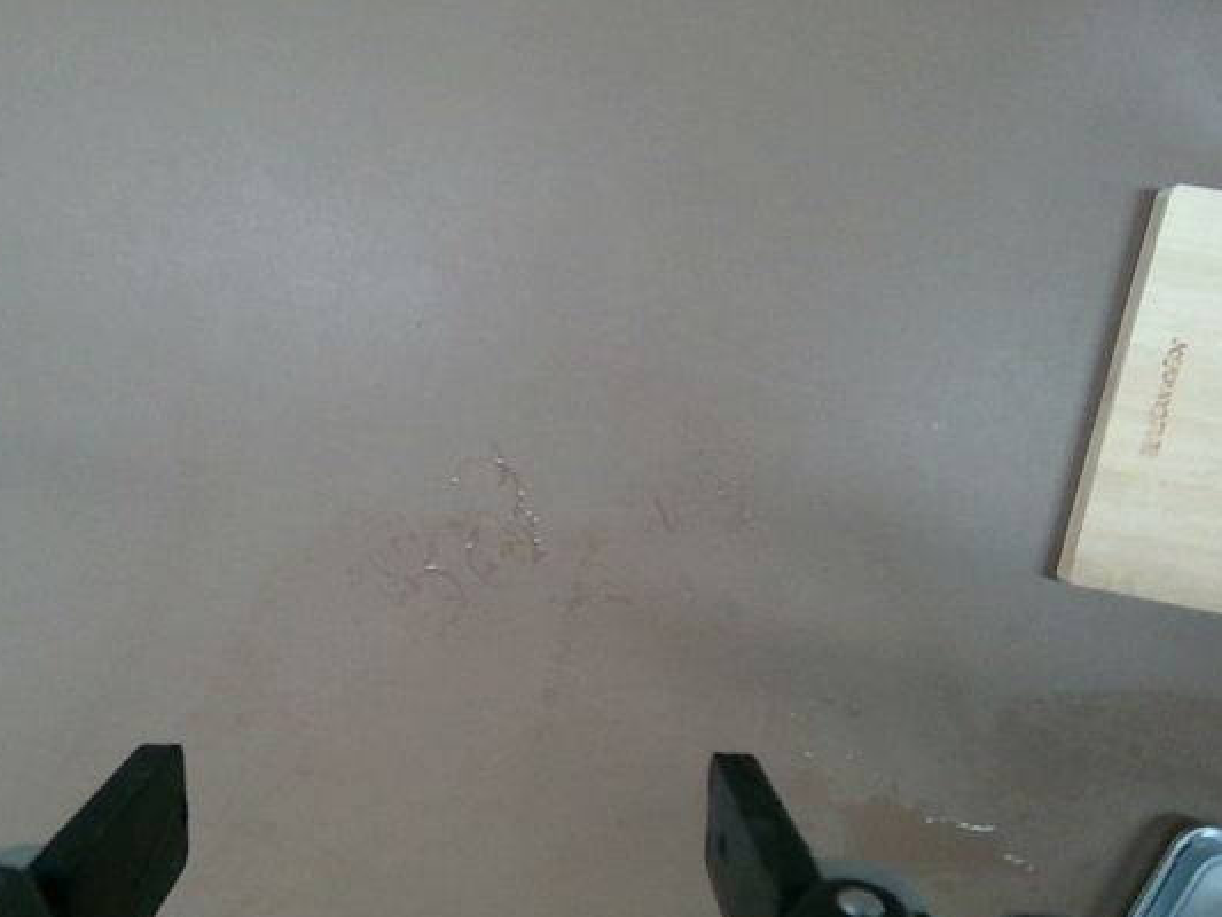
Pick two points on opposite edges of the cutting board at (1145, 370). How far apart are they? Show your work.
Real size: about 21.3 cm
Edge pixels: (1145, 241), (1145, 597)
Size in the image = 597 - 241 = 356 px
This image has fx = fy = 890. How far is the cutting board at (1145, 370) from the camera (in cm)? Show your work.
Depth = focal length * real size / size in the image = 890 * 21.3 / 356 = 53.2 cm
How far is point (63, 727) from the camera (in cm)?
61.8
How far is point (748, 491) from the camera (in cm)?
56.0
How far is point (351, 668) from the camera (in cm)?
59.5
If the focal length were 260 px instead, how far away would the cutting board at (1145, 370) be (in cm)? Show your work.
Depth = focal length * real size / size in the image = 260 * 21.3 / 356 = 15.6 cm
